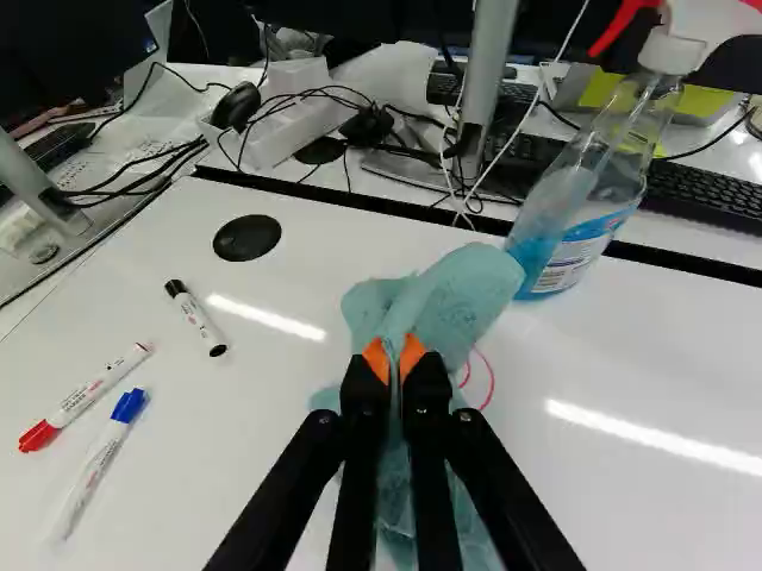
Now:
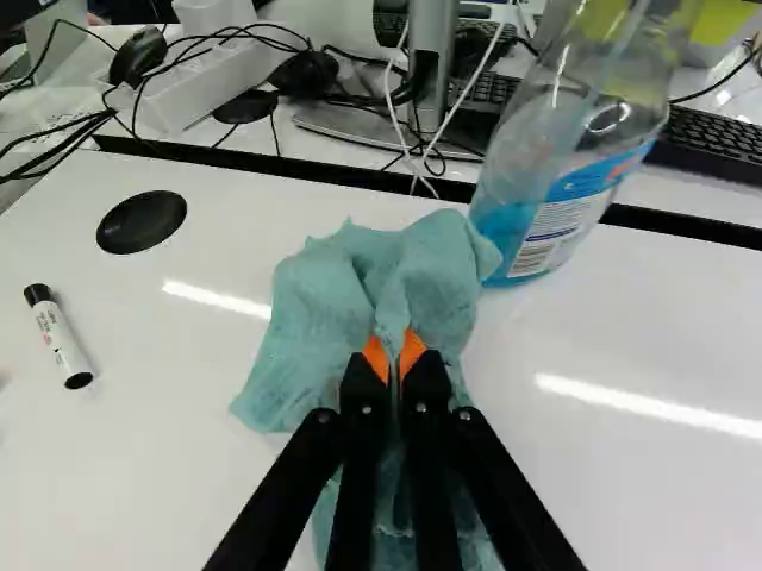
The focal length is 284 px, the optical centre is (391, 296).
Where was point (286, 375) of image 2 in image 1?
hidden
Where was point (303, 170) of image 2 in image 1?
[368, 203]
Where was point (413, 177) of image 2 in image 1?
[456, 213]
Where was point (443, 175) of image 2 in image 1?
[480, 212]
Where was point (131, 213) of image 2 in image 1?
[240, 230]
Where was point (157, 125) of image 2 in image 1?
[252, 162]
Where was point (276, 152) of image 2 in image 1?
[348, 189]
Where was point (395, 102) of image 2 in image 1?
[445, 156]
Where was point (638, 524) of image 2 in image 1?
[629, 470]
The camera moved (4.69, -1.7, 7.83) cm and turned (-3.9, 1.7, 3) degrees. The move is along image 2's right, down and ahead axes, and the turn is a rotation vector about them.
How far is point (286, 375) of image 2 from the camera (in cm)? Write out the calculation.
Same point in image 1: hidden, so can't triangulate
Depth ≈ 17.5 cm
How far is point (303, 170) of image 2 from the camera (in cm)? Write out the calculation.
Same point in image 1: (368, 203)
Lens distortion: small
Corrected for the turn = (368, 203) rotated by (3.9, -1.7, -3) degrees = (353, 182)
Shift in x = 353 - 303 = 50 px
Pixels from centre = 353 - 391 = -38 px
Depth = (focal length * move right - pixels from centre * move ahead) / shift = (284 * 4.69 - (-38) * 7.83) / 50 = (1331.96 - (-297.54)) / 50 = 1629.5 / 50 = 32.6 cm
